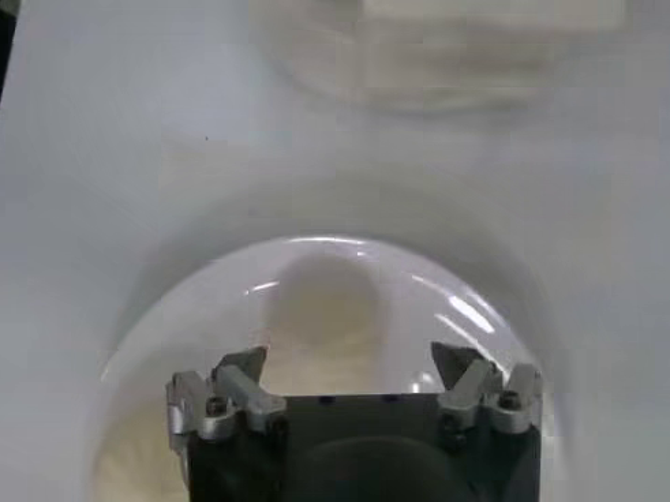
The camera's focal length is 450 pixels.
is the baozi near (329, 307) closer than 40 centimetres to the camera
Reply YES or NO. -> YES
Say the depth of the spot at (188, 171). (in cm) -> It's about 33.3 centimetres away.
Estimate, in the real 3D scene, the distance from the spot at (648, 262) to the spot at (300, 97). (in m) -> About 0.284 metres, straight-line.
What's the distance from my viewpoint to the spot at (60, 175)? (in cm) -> About 33.3 centimetres from the camera.
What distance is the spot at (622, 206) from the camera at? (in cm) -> It's about 32.8 centimetres away.
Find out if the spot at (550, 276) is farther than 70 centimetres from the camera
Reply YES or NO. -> NO
